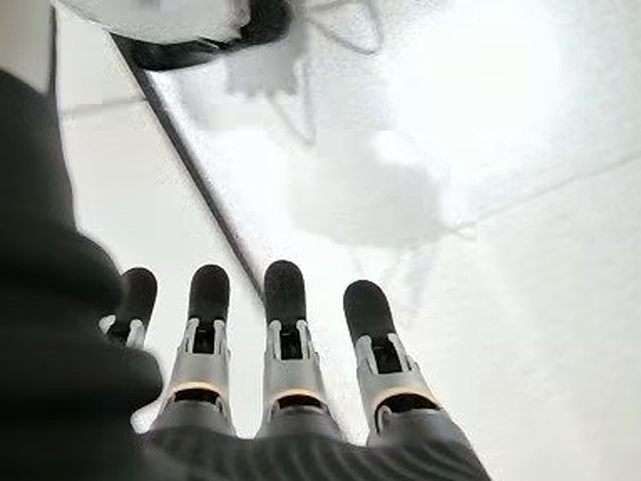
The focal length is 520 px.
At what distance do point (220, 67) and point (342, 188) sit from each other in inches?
6.98

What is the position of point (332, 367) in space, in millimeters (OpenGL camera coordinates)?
(9, -137, -609)

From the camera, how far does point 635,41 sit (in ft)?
1.663

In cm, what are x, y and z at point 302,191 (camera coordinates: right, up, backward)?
(-1.9, 5.1, -55.3)

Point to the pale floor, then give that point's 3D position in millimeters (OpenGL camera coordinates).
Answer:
(598,146), at (249, 90, -539)

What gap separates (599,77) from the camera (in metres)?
0.517

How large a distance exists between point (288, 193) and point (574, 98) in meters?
0.274

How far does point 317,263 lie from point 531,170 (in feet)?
0.734

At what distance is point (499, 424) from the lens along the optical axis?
23.96 inches

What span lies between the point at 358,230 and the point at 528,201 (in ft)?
0.523

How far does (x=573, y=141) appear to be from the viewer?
53.7cm

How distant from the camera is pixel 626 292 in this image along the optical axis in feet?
1.905

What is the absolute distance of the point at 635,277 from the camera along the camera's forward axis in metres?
0.577

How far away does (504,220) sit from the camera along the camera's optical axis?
0.563 metres

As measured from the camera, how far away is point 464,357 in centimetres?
59.5
